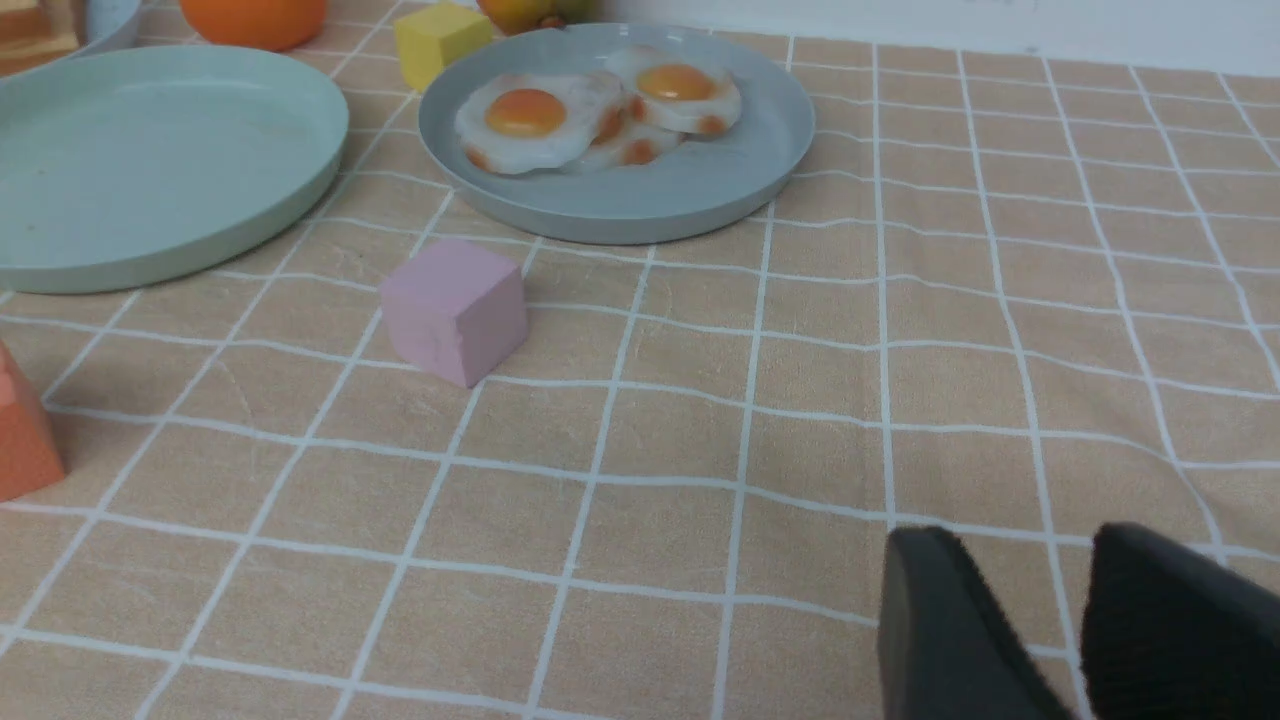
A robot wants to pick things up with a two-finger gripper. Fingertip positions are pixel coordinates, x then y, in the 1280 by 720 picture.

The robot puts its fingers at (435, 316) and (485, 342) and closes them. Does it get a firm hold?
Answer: No

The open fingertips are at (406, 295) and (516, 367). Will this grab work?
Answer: Yes

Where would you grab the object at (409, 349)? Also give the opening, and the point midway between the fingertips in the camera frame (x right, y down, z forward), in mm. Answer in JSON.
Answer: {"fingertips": [[375, 372], [547, 297]], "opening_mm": 70, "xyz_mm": [-70, -16, 327]}

